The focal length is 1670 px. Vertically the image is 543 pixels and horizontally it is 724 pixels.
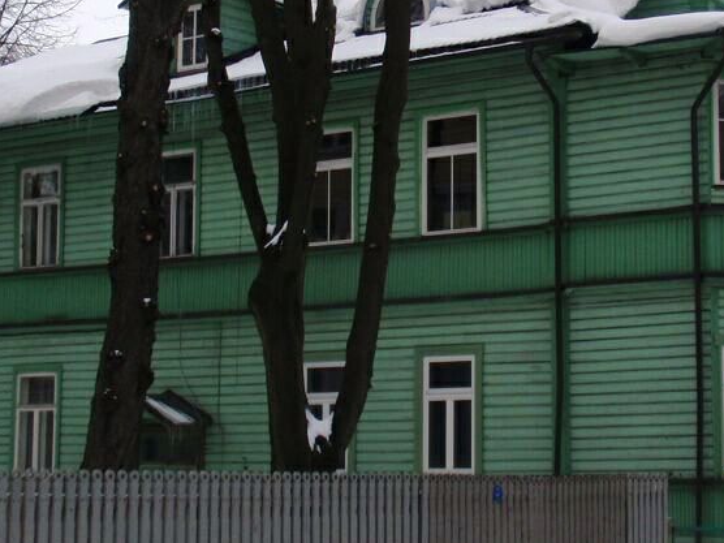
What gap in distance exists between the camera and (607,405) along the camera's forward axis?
20.9 metres

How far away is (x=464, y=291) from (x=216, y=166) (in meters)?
4.91

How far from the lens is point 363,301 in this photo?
15881 mm

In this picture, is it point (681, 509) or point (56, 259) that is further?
point (56, 259)

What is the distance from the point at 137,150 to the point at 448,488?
432 centimetres

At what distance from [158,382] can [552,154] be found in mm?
7296

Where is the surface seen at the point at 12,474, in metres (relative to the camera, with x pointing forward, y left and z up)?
(12.39, 2.54, -1.48)

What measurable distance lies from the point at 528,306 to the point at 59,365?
322 inches

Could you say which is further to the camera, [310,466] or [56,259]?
[56,259]

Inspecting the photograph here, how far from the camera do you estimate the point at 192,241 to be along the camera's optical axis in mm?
25330

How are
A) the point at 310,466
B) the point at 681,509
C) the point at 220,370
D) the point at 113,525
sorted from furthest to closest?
the point at 220,370
the point at 681,509
the point at 310,466
the point at 113,525

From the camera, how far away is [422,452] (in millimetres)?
22463

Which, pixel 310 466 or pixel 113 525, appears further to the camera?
pixel 310 466

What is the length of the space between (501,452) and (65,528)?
1021 cm

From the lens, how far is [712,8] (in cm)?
2222

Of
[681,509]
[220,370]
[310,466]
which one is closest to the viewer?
[310,466]

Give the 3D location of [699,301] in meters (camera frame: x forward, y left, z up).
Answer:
(20.00, -4.08, -0.36)

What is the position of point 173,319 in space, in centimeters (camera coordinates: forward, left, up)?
(2509, 279, -71)

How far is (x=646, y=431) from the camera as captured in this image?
67.3ft

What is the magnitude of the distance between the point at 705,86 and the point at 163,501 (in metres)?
10.0

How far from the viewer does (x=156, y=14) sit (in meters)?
16.0

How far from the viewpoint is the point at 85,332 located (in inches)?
1014

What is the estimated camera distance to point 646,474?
1859cm
